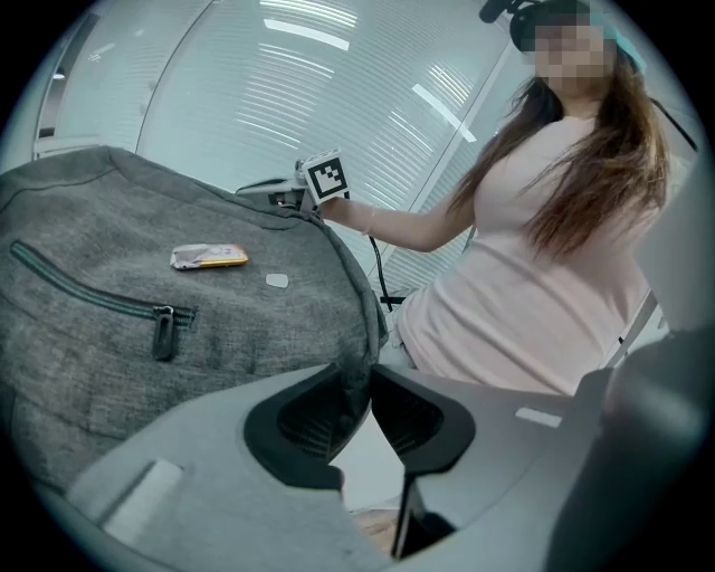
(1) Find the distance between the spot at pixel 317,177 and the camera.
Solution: Seen from the camera, the spot at pixel 317,177 lies at a depth of 23.7 centimeters.
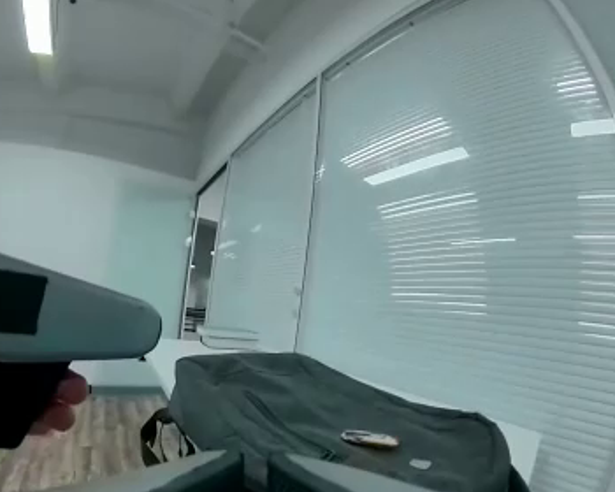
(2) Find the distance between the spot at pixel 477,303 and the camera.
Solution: Seen from the camera, the spot at pixel 477,303 lies at a depth of 65.3 centimeters.
